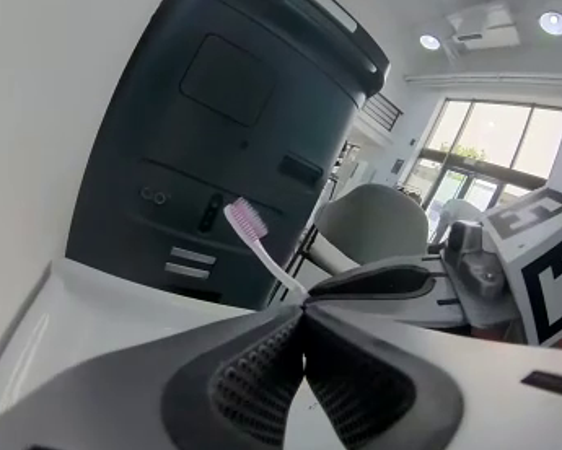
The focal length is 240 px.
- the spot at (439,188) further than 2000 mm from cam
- yes
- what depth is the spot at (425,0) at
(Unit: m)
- 3.422 m
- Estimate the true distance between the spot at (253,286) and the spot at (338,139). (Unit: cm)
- 42.2 cm
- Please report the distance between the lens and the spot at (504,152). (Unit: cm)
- 379.7 cm
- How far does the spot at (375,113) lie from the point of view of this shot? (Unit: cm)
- 575.4 cm
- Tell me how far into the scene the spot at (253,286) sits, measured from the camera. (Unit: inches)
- 24.7 in
